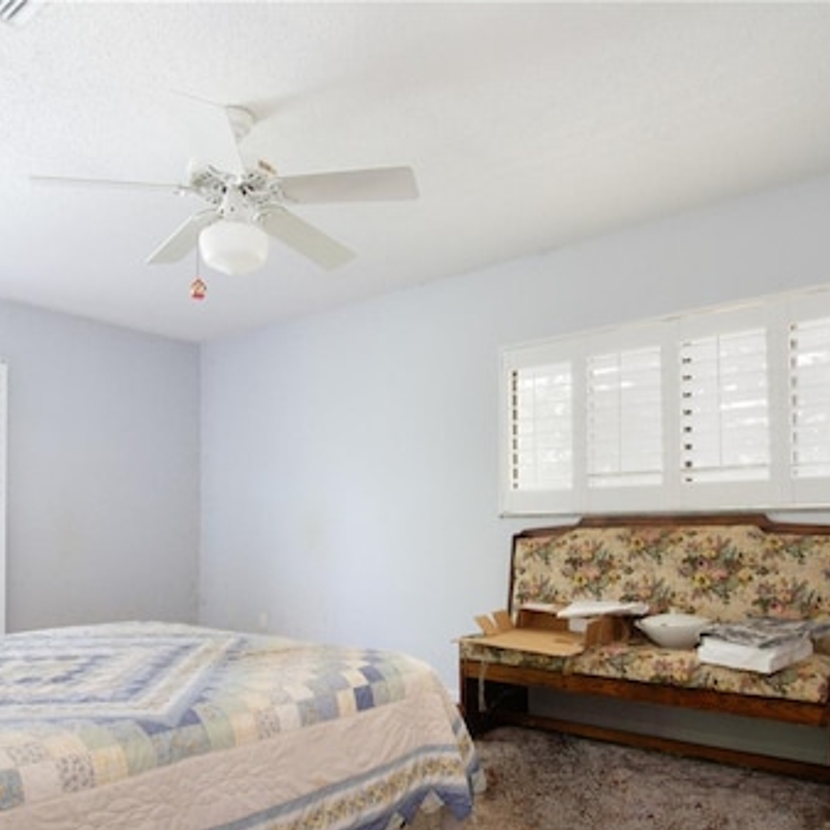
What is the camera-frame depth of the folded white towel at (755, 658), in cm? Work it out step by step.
Edges: (696, 654), (811, 655)
Real span across the view ≈ 39.1 cm
Span in pixels = √((811 − 696)² + (655 − 654)²) = 115 px
Focal length ≈ 740 px
Depth = focal length × real span ÷ span in pixels = 740 × 39.1 ÷ 115 = 251.6 cm
